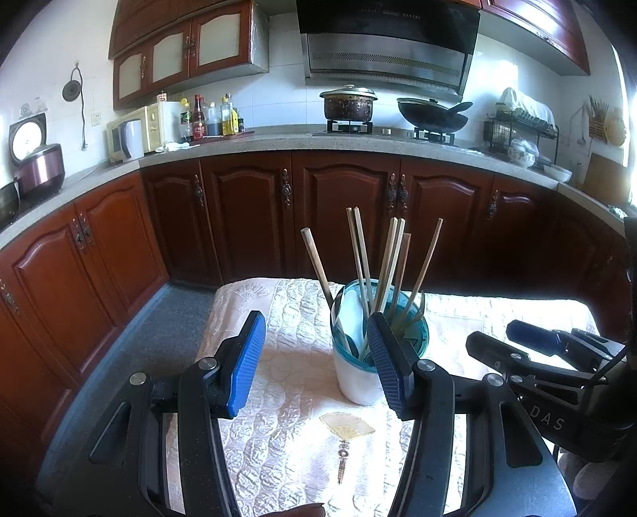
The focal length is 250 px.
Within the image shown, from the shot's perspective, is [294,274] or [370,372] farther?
[294,274]

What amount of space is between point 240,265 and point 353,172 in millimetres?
684

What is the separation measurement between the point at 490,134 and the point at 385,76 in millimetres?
709

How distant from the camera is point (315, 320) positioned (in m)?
0.40

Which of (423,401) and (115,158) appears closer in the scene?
(423,401)

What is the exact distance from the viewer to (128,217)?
0.92 metres

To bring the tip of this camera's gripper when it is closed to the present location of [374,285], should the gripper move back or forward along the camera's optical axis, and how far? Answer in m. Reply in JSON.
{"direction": "forward", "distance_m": 0.183}

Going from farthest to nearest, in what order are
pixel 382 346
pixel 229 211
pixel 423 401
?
pixel 229 211 > pixel 382 346 > pixel 423 401

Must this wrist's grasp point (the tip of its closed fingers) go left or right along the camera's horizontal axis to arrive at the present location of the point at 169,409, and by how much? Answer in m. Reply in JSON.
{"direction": "left", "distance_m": 0.050}

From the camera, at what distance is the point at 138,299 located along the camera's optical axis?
3.433 feet

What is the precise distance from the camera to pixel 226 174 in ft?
3.01

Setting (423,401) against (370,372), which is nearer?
(423,401)

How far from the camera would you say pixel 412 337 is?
0.28 m

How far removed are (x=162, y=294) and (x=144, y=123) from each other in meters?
1.00

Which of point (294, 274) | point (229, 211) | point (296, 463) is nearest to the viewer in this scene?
point (296, 463)

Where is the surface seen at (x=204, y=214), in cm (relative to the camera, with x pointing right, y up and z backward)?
(-50.2, 20.8, -102.8)

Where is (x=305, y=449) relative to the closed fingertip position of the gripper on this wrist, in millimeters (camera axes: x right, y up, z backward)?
(-11, -200, -107)

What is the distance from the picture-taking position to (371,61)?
94.4cm

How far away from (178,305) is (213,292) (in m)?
0.22

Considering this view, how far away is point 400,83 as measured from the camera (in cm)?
102.0

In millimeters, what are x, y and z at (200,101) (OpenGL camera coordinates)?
(-627, 866, -1025)

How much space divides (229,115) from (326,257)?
2.964 feet

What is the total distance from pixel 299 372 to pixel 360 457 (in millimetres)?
156

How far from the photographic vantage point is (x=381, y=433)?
0.839 ft

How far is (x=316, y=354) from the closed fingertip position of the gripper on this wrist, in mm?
260

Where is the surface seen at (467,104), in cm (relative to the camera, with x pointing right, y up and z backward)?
(52.4, 53.8, -59.9)

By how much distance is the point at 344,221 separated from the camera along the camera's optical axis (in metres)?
0.96
